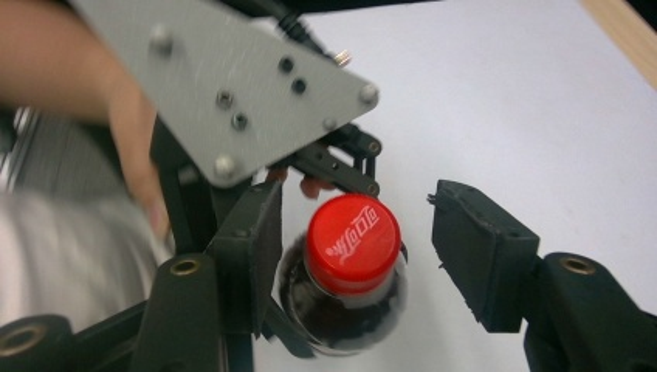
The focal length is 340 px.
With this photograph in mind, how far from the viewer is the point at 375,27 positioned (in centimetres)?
45.7

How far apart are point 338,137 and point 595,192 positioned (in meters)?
0.314

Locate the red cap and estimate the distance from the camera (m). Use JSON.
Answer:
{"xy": [352, 242], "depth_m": 0.110}

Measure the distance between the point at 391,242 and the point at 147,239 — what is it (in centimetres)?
30.5

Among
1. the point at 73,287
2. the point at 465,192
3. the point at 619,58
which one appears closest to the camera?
the point at 465,192

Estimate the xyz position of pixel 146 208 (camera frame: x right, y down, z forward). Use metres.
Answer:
(-0.084, 0.011, 0.154)

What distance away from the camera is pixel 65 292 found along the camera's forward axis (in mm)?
243

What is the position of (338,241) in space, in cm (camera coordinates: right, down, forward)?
(0.3, 1.8, 11.0)

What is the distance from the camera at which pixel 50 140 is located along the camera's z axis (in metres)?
1.134

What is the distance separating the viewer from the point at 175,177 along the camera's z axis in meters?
0.138

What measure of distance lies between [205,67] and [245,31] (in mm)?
16

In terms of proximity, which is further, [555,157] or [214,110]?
[555,157]

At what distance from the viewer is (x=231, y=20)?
0.316 feet

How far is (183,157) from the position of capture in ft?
0.451

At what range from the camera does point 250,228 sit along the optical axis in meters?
0.072

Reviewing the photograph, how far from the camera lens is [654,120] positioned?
14.96 inches

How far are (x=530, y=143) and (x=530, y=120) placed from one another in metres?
0.033
